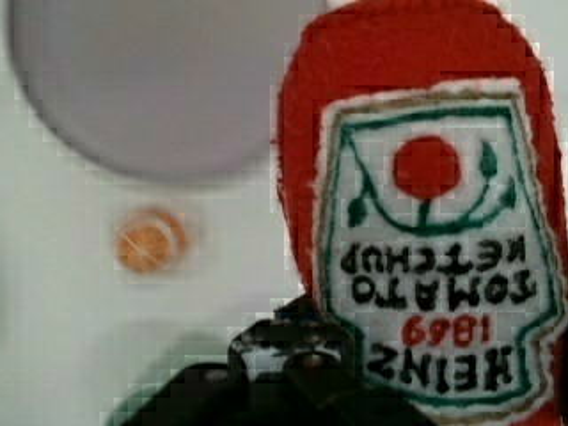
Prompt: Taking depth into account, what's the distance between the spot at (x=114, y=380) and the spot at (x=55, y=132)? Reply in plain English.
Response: The actual distance between the spot at (x=114, y=380) and the spot at (x=55, y=132) is close to 0.192 metres.

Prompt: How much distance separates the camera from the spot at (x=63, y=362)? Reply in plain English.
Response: As far as I can tell, the spot at (x=63, y=362) is 0.418 metres from the camera.

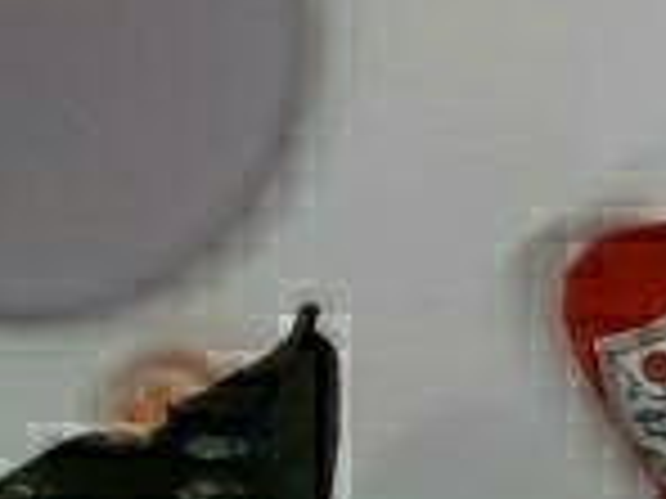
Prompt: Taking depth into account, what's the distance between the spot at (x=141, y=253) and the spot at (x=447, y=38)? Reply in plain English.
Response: The actual distance between the spot at (x=141, y=253) and the spot at (x=447, y=38) is close to 0.153 metres.

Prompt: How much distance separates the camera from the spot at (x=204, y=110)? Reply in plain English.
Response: As far as I can tell, the spot at (x=204, y=110) is 0.567 metres from the camera.

